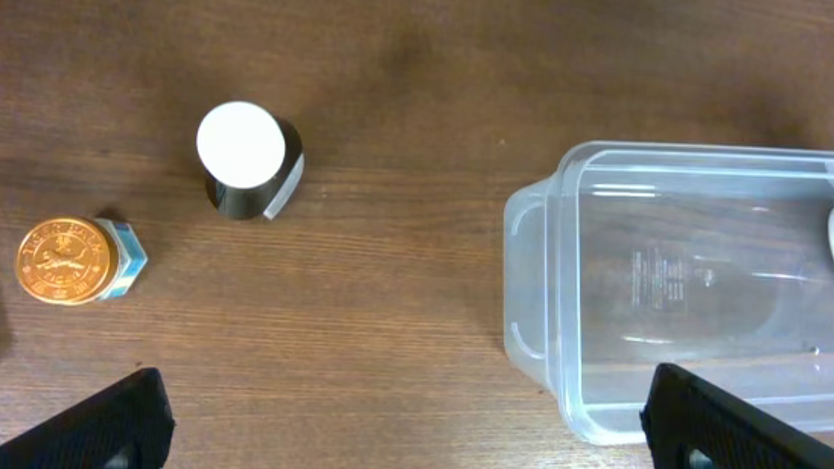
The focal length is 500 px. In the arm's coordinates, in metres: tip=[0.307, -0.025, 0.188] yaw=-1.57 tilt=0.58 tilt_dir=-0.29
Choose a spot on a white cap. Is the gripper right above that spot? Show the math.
White cap: pixel (239, 133)
Going straight down, the gripper lands at: (347, 307)
Offset right in the picture: about -0.047 m
Offset up in the picture: about 0.071 m
Picture right, in the arm's axes = (cos(yaw), sin(yaw)) = (cos(-1.57), sin(-1.57)) = (0.001, -1.000)
Picture up, in the arm's axes = (-sin(yaw), cos(yaw)) = (1.000, 0.001)
Move = offset right * picture right + offset up * picture up = -0.047 * (0.001, -1.000) + 0.071 * (1.000, 0.001) = (0.071, 0.047) m
Target = tip + move = (0.307, -0.025) + (0.071, 0.047) = (0.378, 0.022) m
Distance to move = sqrt(0.071^2 + 0.047^2) = 0.085 m
Lined up (within 0.02 m)? 0.085 >= 0.02, so no
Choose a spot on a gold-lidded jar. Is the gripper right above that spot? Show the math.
Gold-lidded jar: pixel (67, 261)
Going straight down, the gripper lands at: (347, 307)
Offset right in the picture: about -0.126 m
Offset up in the picture: about 0.025 m
Picture right, in the arm's axes = (cos(yaw), sin(yaw)) = (cos(-1.57), sin(-1.57)) = (0.001, -1.000)
Picture up, in the arm's axes = (-sin(yaw), cos(yaw)) = (1.000, 0.001)
Move = offset right * picture right + offset up * picture up = -0.126 * (0.001, -1.000) + 0.025 * (1.000, 0.001) = (0.025, 0.126) m
Target = tip + move = (0.307, -0.025) + (0.025, 0.126) = (0.332, 0.101) m
Distance to move = sqrt(0.025^2 + 0.126^2) = 0.128 m
Lined up (within 0.02 m)? 0.128 >= 0.02, so no
